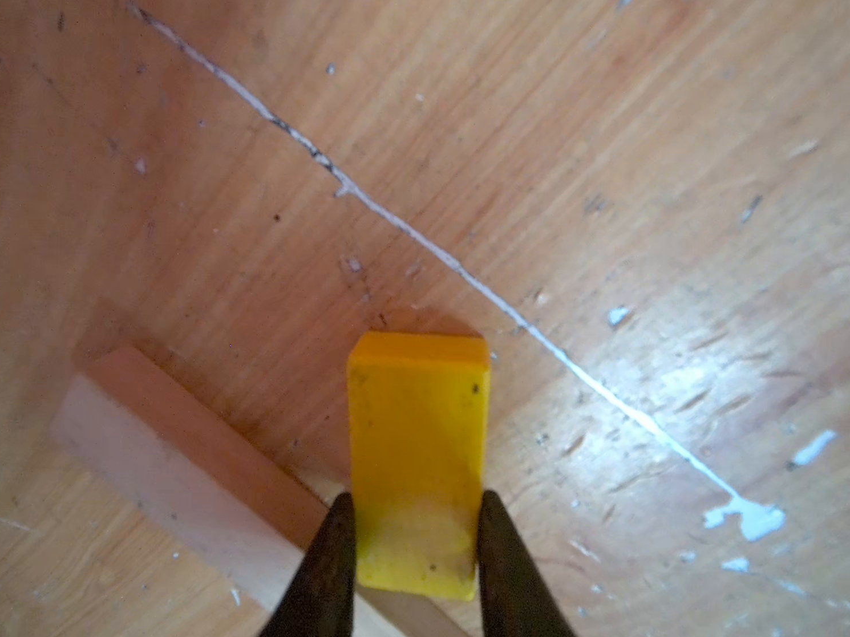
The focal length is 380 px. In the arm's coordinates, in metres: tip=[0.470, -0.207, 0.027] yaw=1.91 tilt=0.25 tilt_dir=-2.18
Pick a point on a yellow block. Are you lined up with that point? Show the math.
Yellow block: at (417, 378)
Where the gripper would land: (418, 510)
Gap right in the picture ≈ 0.002 m
Gap up in the picture ≈ 0.039 m
Picture right, in the arm's axes = (cos(yaw), sin(yaw)) = (cos(1.91), sin(1.91)) = (-0.333, 0.943)
Picture up, in the arm's axes = (-sin(yaw), cos(yaw)) = (-0.943, -0.333)
Move = gap right × picture right + gap up × picture up = 0.002 × (-0.333, 0.943) + 0.039 × (-0.943, -0.333) = (-0.037, -0.011) m
New position = tip + move = (0.470, -0.207) + (-0.037, -0.011) = (0.433, -0.218) m
Distance to move = √((-0.037)² + (-0.011)²) = 0.039 m
Lined up (within 0.02 m)? 0.039 ≥ 0.02, so no
